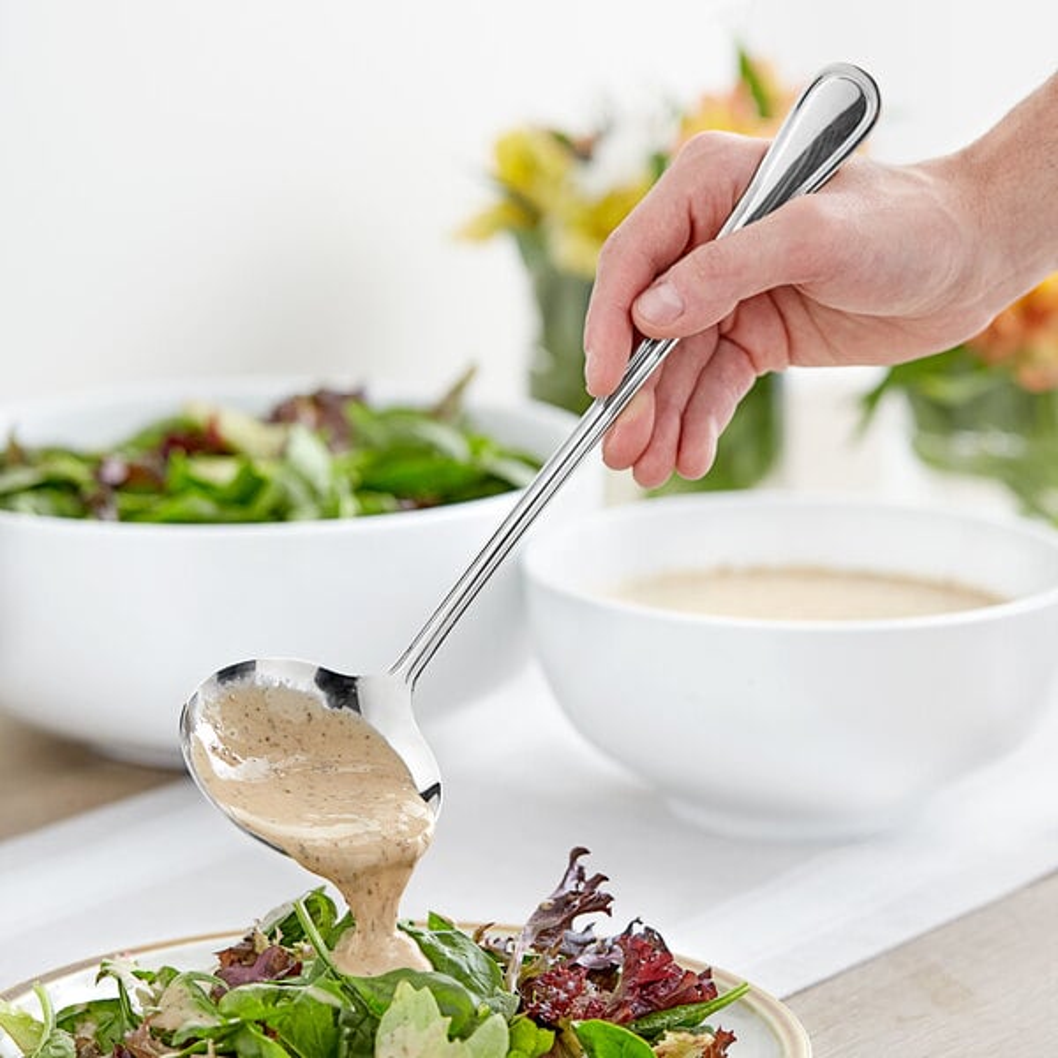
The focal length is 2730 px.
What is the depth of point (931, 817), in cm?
81.9
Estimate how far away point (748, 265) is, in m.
0.710
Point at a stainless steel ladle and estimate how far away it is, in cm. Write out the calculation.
Position in the image: (392, 693)
Endpoints: (233, 820), (873, 85)
Size in the image = sqrt((873 - 233)^2 + (820 - 85)^2) = 975 px
Actual size: about 25.5 cm
Distance = focal length * actual size / size in the image = 2730 * 25.5 / 975 = 71.4 cm
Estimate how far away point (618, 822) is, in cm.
81.6
